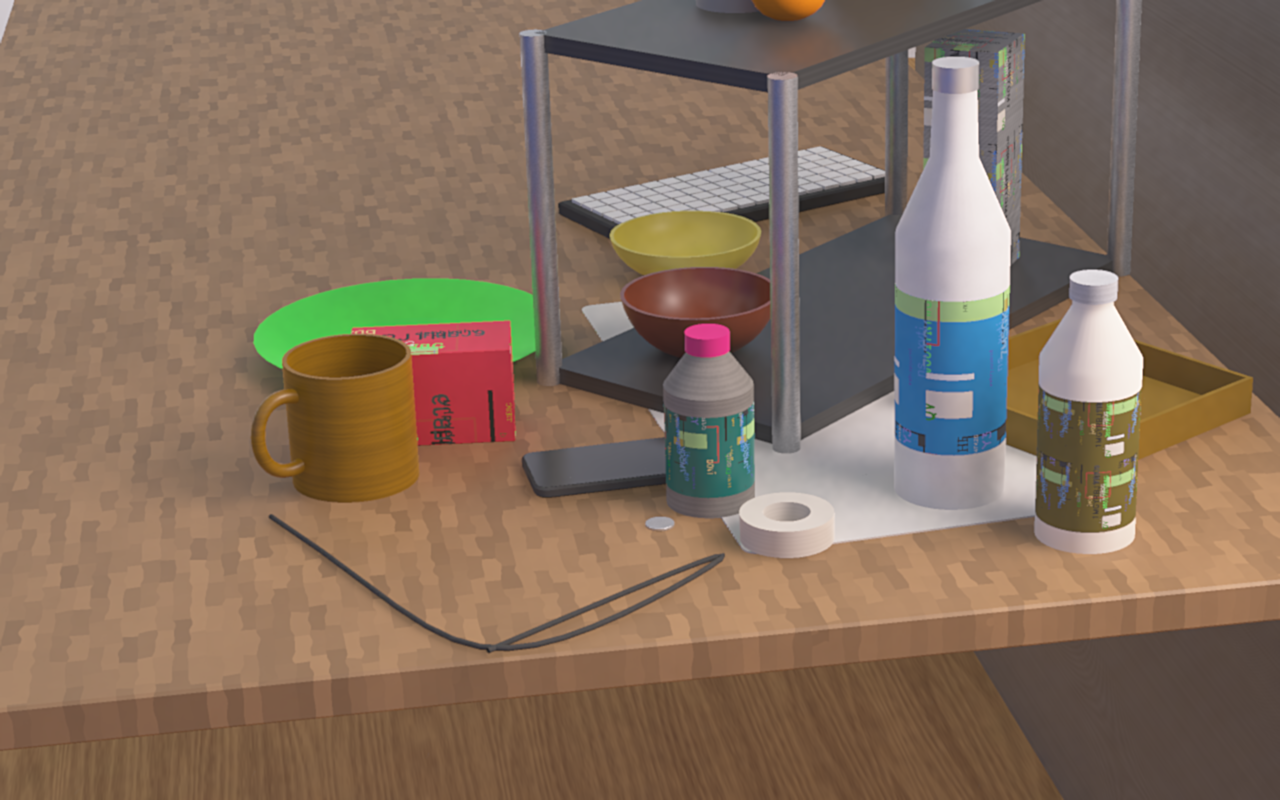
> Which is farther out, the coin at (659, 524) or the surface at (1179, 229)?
surface at (1179, 229)
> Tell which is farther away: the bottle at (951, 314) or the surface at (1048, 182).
surface at (1048, 182)
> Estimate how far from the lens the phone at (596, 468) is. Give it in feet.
5.9
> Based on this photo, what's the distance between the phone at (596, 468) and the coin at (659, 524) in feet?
0.3
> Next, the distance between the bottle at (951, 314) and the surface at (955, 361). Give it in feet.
0.1
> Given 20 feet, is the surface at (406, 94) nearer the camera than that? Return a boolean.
True
